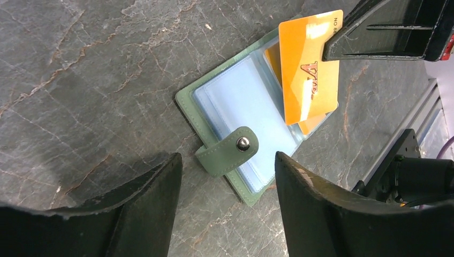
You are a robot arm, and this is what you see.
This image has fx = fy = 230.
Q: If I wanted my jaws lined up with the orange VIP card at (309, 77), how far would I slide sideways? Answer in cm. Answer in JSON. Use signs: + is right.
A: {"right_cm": 6.8}
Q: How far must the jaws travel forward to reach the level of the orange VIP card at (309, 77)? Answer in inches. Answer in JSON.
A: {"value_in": 2.9}
